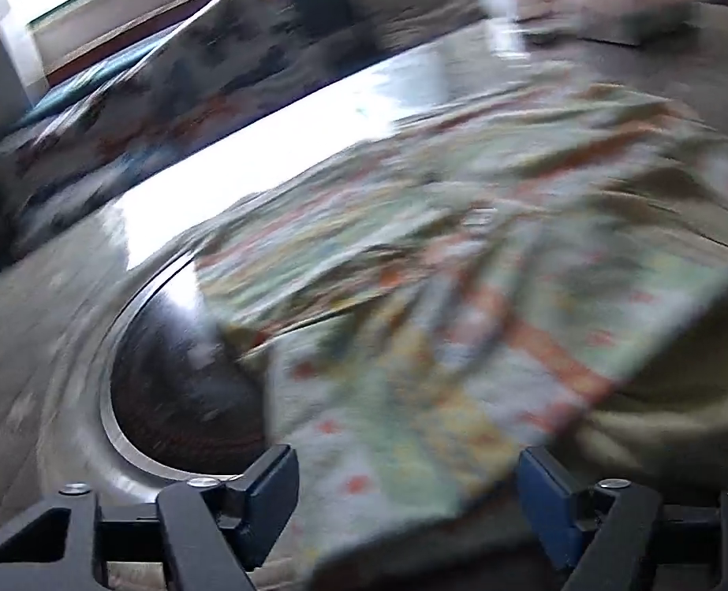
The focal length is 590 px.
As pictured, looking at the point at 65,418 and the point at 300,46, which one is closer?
the point at 65,418

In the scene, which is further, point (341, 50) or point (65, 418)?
point (341, 50)

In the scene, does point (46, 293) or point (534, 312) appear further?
point (46, 293)

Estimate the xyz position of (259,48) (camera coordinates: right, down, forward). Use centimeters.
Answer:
(-36.1, -82.6, 182.7)

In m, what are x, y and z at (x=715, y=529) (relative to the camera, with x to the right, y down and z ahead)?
(0.057, 0.038, 0.078)

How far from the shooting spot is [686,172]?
26.1 cm

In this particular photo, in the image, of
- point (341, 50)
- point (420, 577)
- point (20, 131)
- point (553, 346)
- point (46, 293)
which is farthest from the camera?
point (341, 50)

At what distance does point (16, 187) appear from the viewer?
1.620 metres

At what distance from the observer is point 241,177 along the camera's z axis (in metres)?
0.492

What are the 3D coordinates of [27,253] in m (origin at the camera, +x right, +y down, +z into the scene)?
(-0.996, -0.131, 1.528)

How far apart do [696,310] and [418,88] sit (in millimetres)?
416

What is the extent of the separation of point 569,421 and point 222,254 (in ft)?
0.902

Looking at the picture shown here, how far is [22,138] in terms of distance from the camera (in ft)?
5.360

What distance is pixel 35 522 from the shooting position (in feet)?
0.260

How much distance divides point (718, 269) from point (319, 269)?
0.683ft

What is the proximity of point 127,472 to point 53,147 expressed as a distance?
5.674ft

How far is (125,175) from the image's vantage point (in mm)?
1617

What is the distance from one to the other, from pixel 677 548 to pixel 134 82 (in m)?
1.948

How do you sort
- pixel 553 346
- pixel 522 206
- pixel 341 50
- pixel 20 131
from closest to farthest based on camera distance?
pixel 553 346
pixel 522 206
pixel 20 131
pixel 341 50

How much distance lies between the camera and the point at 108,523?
0.288 feet

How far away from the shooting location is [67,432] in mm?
291

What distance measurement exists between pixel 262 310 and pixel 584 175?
19.5cm

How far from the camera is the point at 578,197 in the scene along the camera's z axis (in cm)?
26.5
